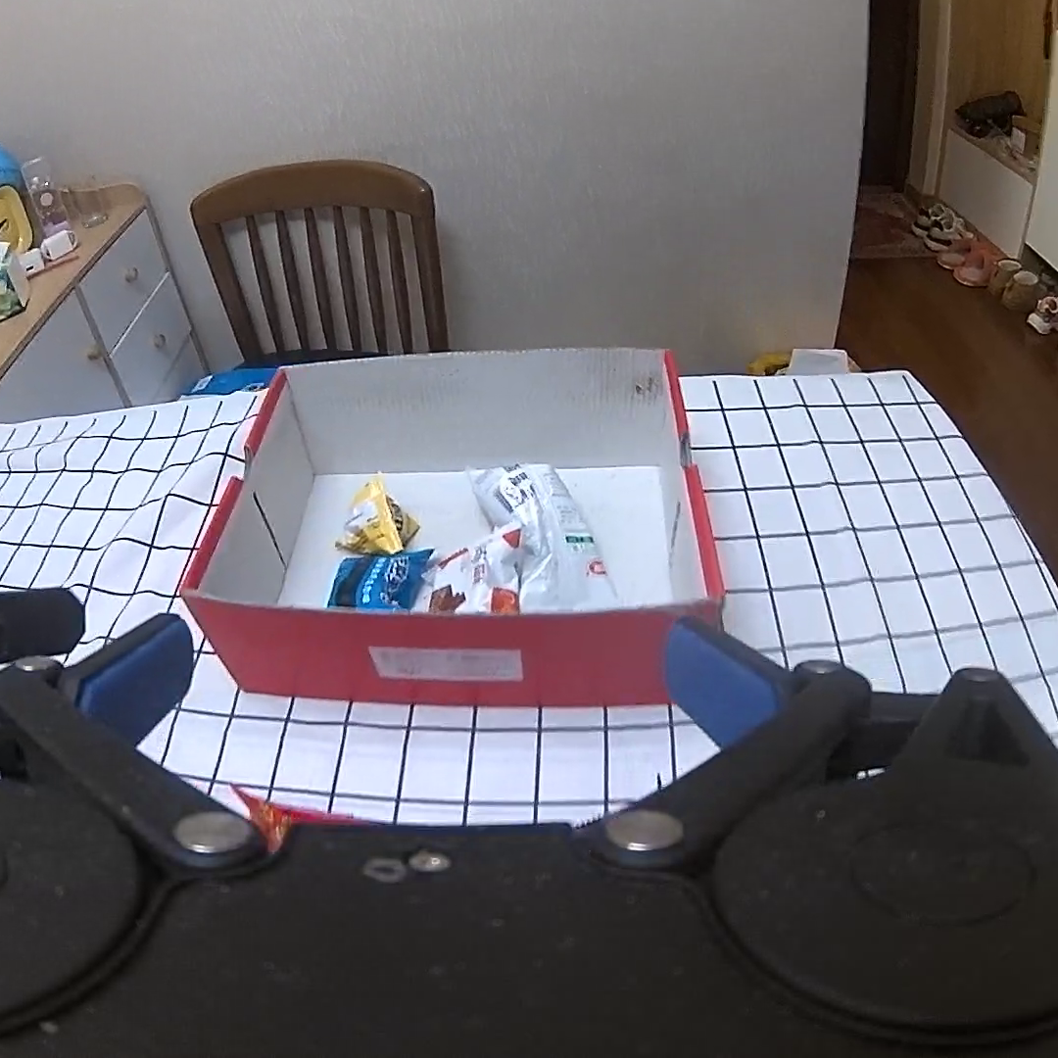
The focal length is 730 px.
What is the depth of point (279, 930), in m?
0.045
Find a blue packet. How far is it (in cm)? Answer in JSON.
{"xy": [385, 582], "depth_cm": 44.8}
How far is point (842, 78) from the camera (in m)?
0.977
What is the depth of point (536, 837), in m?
0.057
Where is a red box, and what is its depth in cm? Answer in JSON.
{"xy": [597, 414], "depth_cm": 51.1}
